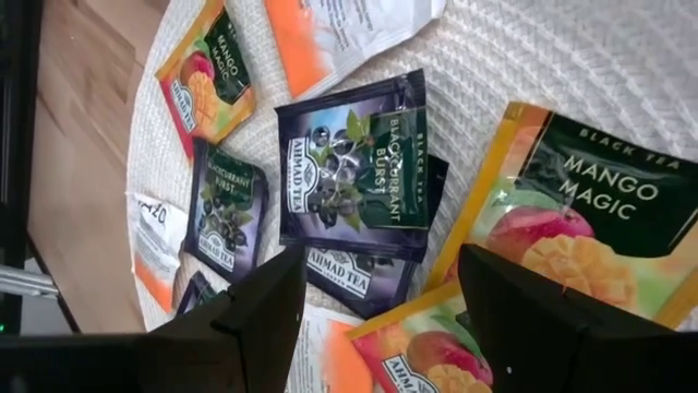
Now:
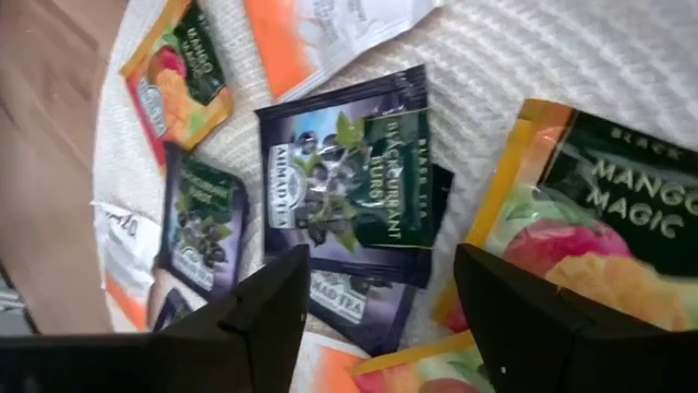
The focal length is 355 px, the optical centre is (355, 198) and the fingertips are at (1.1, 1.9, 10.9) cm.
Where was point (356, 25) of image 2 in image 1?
[365, 34]
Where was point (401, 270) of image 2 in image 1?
[400, 248]
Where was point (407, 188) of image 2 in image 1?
[406, 176]
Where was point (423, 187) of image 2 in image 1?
[420, 175]
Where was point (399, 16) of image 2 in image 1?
[402, 26]
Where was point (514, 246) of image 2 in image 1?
[497, 228]
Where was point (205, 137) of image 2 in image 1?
[230, 132]
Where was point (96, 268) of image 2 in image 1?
[127, 253]
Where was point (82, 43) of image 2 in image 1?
[120, 48]
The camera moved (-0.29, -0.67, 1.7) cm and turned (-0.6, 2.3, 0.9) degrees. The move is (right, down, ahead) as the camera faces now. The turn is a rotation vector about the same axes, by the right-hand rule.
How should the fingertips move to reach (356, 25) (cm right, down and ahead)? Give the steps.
Same point in image 1: (365, 34)
Lens distortion: small
Without the rotation = (365, 34) rotated by (0.6, -2.3, -0.9) degrees = (348, 29)
Parallax in x = 348 - 356 = -8 px, too small to triangulate
Depth by eye ~ 12.2 cm
Right of the camera = (x - centre x) * depth / focal length = (356 - 355) * 12.2 / 355 = 0.0 cm
Down from the camera = (y - centre y) * depth / focal length = (25 - 198) * 12.2 / 355 = -5.9 cm
Offset = (right, down, depth) - fingertips = (0.0, -5.9, 12.2) - (1.1, 1.9, 10.9) = (-1.1, -7.8, 1.3) cm
Between the fingers? no
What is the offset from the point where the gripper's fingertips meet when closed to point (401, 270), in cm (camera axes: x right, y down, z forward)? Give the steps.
Same point in image 1: (400, 248)
Lens distortion: small
Without the rotation = (400, 248) rotated by (0.6, -2.3, -0.9) degrees = (386, 243)
Parallax in y = 243 - 270 = -27 px
Pixels from centre = 243 - 198 = 45 px
Depth = (focal length * move down - pixels from centre * move ahead) / parallax = (355 * (-0.67) - 45 * 1.7) / (-27) = (-237.85 - 76.5) / (-27) = -314.35 / (-27) = 11.6 cm
Right of the camera = (x - centre x) * depth / focal length = (401 - 355) * 11.6 / 355 = 1.5 cm
Down from the camera = (y - centre y) * depth / focal length = (270 - 198) * 11.6 / 355 = 2.4 cm
Offset = (right, down, depth) - fingertips = (1.5, 2.4, 11.6) - (1.1, 1.9, 10.9) = (0.4, 0.5, 0.7) cm
Between the fingers? yes
